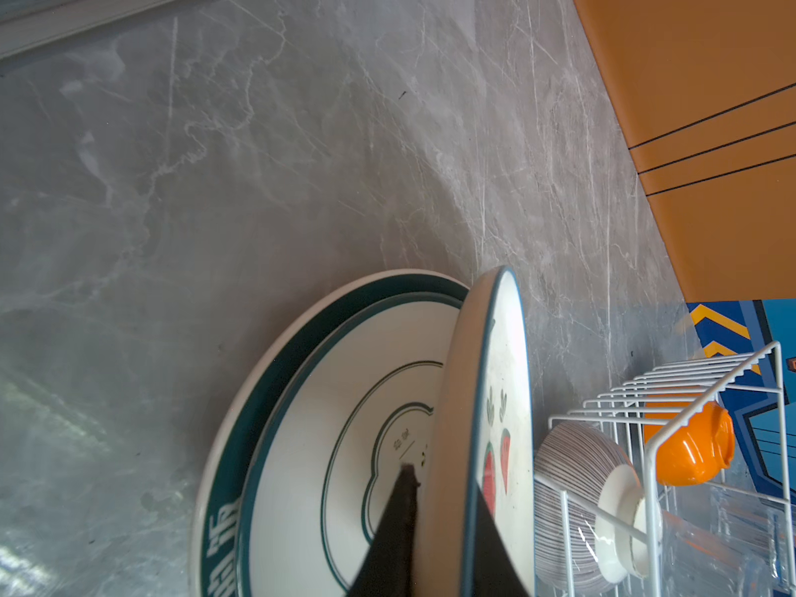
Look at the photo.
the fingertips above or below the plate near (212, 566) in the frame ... Above
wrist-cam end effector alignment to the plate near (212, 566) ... Left by 76 mm; down by 42 mm
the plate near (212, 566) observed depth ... 115 mm
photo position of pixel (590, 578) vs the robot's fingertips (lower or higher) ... Lower
